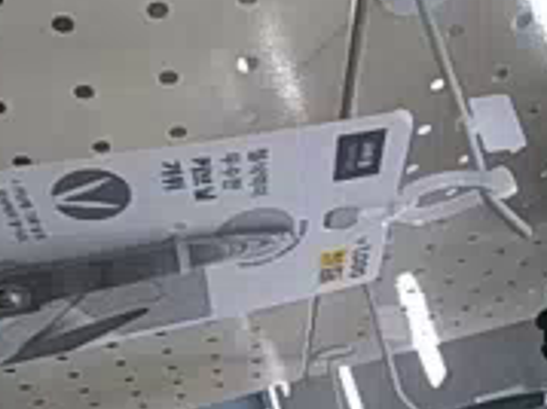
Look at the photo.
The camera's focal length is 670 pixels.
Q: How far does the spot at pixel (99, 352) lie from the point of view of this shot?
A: 397 mm
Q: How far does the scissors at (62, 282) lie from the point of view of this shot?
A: 166 mm
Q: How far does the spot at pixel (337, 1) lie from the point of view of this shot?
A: 228 mm
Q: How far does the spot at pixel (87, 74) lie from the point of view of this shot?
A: 226 mm
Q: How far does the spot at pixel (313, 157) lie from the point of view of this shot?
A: 155 mm
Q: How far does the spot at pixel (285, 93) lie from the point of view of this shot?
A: 258 mm
